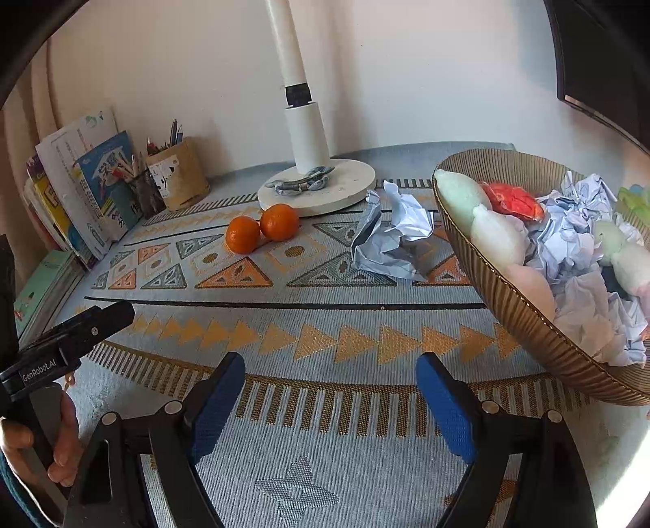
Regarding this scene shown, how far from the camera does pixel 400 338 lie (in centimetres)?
15.6

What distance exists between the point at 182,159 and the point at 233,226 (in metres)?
0.246

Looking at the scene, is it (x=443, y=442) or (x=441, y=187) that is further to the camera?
(x=441, y=187)

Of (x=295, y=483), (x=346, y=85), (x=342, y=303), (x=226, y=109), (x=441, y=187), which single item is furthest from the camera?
(x=226, y=109)

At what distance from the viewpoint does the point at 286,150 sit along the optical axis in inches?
15.02

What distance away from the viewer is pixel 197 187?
15.00 inches

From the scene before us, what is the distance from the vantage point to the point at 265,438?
12.3cm

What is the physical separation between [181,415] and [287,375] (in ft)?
0.297

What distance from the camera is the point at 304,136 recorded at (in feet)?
0.938

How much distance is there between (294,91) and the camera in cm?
24.7

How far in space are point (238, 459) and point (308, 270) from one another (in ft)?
0.513

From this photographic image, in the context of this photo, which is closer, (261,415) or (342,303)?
(261,415)

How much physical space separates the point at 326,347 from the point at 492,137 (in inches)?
16.41

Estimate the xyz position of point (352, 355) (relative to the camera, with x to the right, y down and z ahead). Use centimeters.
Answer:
(1.5, 4.2, 15.4)

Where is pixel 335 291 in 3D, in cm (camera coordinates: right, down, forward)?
(0.6, 0.2, 19.3)

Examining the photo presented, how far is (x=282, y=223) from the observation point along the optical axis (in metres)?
0.233

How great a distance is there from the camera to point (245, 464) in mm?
112

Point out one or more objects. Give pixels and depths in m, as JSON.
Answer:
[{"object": "ribbed brown bowl", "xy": [528, 321], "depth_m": 0.074}, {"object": "crumpled paper ball", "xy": [390, 236], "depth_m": 0.170}, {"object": "patterned cloth", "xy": [325, 325], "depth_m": 0.173}]
